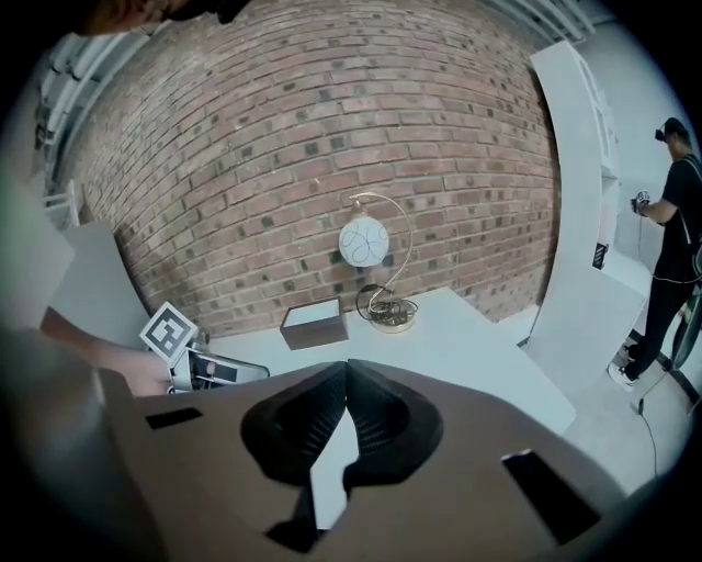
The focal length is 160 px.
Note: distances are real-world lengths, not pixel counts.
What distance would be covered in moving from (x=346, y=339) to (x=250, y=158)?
65.2 centimetres

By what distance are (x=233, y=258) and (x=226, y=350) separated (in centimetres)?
39.4

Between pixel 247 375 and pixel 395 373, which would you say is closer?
pixel 395 373

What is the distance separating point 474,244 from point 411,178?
0.379 meters

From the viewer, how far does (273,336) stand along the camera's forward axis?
1.989 ft

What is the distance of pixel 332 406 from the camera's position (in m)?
0.082

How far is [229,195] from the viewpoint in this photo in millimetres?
443

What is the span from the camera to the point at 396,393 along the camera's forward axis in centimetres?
6.0

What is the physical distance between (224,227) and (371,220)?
1.619 ft

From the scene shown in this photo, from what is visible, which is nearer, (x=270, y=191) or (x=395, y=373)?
(x=395, y=373)

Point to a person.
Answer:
[675, 218]

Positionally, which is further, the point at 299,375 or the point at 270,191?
the point at 270,191

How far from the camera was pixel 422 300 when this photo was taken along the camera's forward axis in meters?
0.604

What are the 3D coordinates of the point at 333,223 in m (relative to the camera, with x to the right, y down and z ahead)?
(-0.047, -0.177, 0.517)

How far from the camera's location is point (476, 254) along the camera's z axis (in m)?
0.600

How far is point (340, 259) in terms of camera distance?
0.567m

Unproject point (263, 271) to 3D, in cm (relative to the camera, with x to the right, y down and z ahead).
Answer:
(-30.5, -2.4, 55.8)

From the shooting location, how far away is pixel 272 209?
1.570 ft
